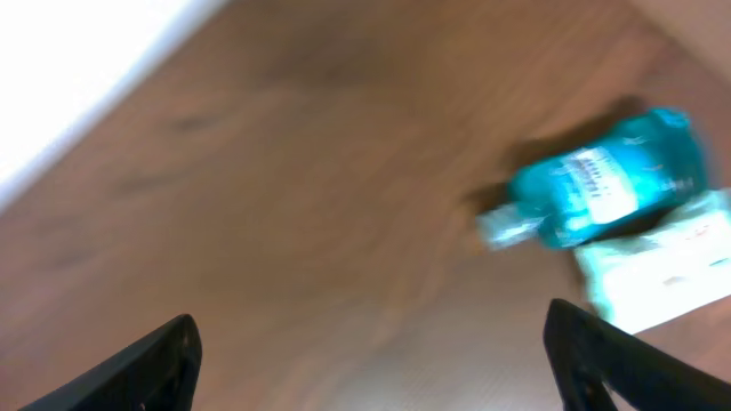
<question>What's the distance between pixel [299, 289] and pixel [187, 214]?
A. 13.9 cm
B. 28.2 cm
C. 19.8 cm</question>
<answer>A</answer>
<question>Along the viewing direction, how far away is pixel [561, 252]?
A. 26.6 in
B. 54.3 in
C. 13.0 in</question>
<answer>C</answer>
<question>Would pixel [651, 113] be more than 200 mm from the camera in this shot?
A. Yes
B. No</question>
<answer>A</answer>
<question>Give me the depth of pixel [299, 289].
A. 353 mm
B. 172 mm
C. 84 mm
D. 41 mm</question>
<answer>A</answer>
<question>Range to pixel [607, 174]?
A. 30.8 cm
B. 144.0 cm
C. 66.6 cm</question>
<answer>A</answer>
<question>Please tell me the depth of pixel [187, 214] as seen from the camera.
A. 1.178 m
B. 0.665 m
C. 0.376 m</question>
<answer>C</answer>
